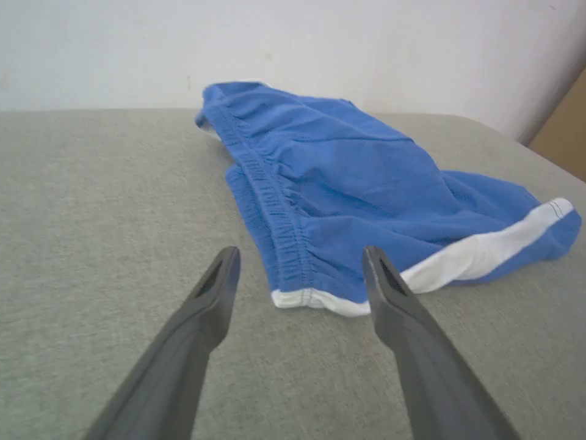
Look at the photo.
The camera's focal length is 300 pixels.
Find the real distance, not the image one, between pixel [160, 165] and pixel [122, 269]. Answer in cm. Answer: 10.6 cm
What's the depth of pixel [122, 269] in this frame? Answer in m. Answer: 0.174 m
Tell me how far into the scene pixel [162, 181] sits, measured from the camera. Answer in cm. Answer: 23.6 cm
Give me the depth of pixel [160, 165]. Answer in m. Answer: 0.251 m
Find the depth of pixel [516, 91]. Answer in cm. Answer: 75.2 cm
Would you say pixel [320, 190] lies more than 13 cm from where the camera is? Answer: Yes
